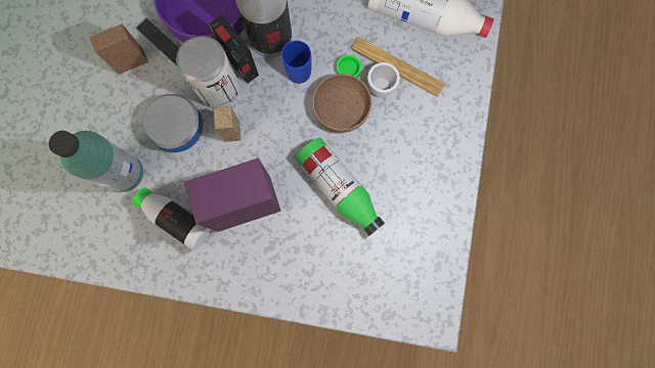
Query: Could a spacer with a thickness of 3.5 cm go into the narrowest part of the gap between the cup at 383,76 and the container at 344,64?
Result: no
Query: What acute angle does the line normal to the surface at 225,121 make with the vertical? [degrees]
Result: 1 deg
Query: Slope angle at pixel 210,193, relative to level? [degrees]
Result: 0 deg
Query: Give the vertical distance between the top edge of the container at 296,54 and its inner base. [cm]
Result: 6.3 cm
